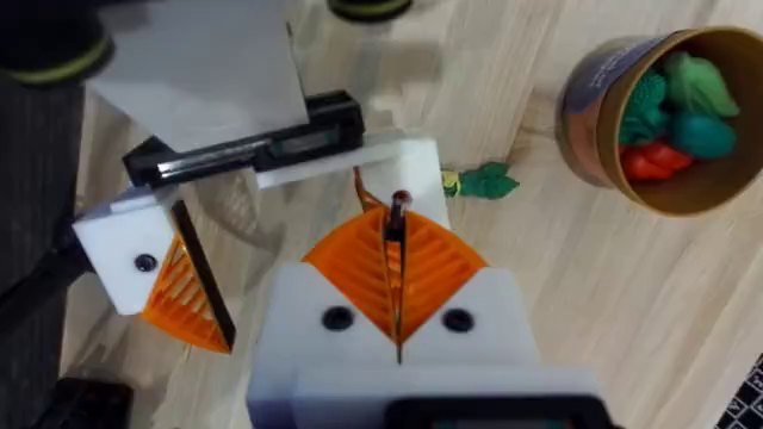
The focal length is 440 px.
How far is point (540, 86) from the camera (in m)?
0.39
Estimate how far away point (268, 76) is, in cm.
13.8
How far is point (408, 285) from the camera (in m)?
0.16
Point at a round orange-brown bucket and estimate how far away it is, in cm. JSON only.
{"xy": [708, 184], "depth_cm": 35.8}
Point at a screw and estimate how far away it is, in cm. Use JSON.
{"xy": [457, 317], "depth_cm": 14.0}
